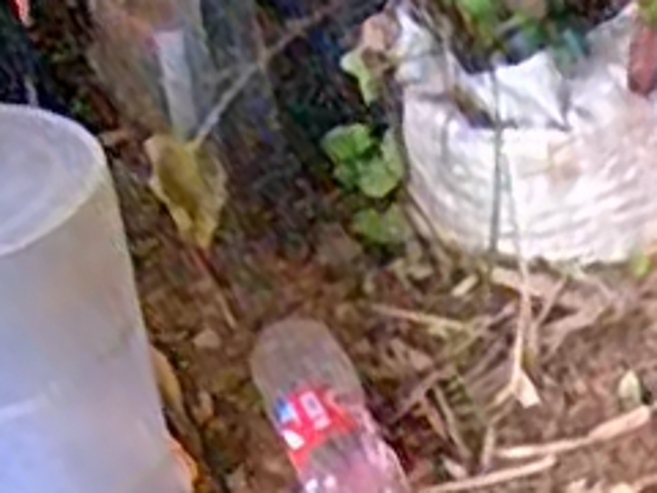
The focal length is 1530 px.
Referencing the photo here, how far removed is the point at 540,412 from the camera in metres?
1.368

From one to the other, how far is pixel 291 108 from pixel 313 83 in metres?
0.034

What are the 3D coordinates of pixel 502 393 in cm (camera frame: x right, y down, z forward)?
(15.9, 13.4, 138.9)

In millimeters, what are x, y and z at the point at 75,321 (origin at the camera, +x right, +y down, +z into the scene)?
(-168, 51, 1066)

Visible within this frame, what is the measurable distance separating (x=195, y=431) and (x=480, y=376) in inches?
11.00

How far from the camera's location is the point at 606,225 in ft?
5.074

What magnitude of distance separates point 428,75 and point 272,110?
162 mm

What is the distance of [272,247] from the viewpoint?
164.5cm

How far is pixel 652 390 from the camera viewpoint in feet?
4.451

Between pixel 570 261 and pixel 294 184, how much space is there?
301 millimetres

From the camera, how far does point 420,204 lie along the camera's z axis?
5.382ft

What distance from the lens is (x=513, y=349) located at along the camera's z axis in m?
1.421

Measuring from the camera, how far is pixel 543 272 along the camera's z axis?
150.3 cm

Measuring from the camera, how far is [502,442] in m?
1.359

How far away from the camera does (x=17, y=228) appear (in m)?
1.068

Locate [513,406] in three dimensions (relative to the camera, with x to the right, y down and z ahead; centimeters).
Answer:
(16.7, 14.5, 137.6)
